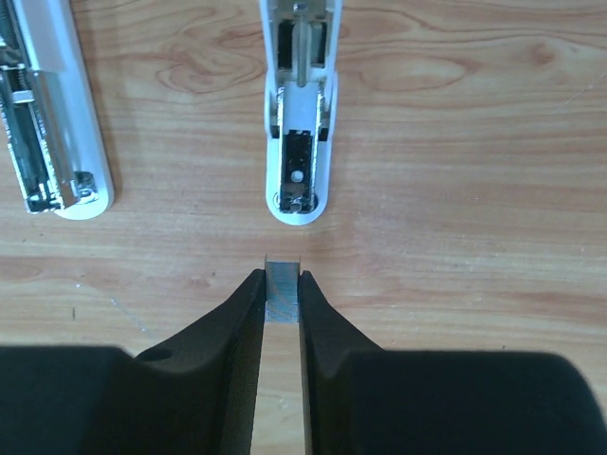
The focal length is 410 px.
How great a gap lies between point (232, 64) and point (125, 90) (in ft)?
0.159

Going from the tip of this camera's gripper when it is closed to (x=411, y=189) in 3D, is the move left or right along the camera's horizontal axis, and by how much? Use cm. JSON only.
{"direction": "right", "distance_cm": 5.7}

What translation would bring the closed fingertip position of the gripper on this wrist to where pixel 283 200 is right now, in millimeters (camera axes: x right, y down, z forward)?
(-1, -30, 29)

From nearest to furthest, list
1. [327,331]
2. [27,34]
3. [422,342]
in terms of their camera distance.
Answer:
1. [327,331]
2. [27,34]
3. [422,342]

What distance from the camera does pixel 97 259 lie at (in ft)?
0.659

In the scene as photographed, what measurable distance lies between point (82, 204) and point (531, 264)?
21.2cm

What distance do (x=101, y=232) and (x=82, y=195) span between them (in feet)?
0.076

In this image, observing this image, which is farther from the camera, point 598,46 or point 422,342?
point 422,342

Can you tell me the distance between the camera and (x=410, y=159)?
0.182m

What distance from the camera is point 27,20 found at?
0.143 metres

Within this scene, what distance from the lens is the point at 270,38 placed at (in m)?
0.122

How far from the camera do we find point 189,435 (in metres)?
0.056

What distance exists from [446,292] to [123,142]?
0.169 meters

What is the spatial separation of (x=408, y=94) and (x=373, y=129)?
20mm

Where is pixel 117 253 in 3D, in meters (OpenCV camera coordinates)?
(-0.092, 0.013, 0.200)

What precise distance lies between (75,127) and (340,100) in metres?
0.113

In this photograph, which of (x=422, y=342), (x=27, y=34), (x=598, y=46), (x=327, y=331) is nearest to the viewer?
(x=327, y=331)

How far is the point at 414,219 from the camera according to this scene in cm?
19.1

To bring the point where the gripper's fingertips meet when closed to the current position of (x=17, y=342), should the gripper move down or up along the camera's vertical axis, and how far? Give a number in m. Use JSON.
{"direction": "down", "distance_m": 0.044}

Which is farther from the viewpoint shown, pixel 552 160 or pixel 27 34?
pixel 552 160

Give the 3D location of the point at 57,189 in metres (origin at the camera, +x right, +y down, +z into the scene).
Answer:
(-0.097, -0.015, 0.159)

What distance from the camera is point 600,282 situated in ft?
0.653

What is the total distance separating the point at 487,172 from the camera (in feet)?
0.602

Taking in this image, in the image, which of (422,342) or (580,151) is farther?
(422,342)

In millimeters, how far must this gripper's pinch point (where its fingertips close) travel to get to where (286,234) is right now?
48

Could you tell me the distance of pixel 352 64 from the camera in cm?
17.0

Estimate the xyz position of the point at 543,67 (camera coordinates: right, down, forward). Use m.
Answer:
(0.100, -0.066, 0.169)
